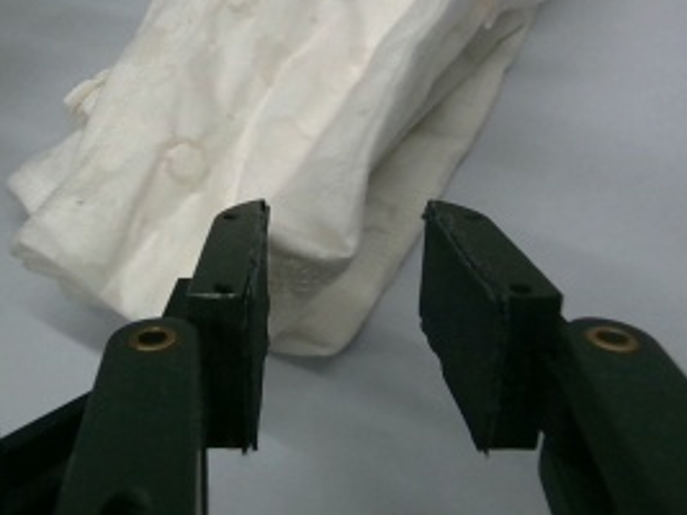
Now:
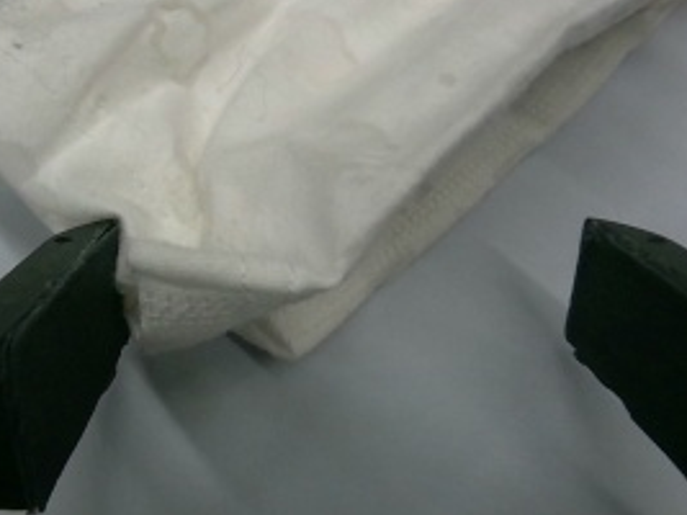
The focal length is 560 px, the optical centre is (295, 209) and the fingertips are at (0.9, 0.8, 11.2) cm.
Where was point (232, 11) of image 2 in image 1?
[215, 135]
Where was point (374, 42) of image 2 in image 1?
[319, 123]
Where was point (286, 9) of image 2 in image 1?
[253, 123]
